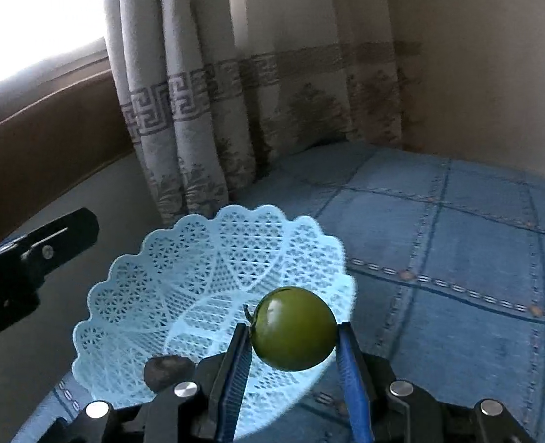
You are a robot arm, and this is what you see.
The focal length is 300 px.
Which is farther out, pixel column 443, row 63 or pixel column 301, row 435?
Pixel column 443, row 63.
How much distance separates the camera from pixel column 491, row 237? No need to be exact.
26 cm.
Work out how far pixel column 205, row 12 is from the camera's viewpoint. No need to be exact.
29 cm.
